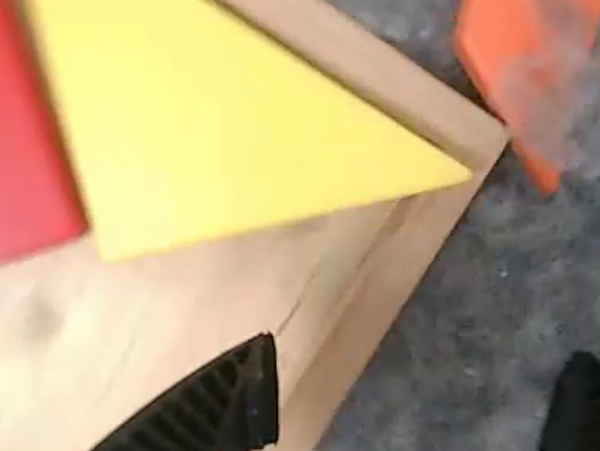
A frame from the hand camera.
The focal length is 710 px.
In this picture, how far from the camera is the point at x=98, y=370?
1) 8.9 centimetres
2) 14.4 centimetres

2) 14.4 centimetres

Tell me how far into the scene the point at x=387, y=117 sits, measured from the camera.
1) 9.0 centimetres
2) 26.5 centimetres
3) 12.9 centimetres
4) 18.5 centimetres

3) 12.9 centimetres

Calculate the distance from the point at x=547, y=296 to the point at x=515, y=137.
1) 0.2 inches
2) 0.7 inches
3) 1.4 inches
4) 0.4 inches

3) 1.4 inches

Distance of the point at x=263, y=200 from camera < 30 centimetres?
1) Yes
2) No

1) Yes

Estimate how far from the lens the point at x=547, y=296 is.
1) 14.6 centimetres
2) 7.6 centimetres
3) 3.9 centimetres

1) 14.6 centimetres

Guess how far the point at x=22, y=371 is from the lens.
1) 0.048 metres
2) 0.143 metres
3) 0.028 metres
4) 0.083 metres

2) 0.143 metres

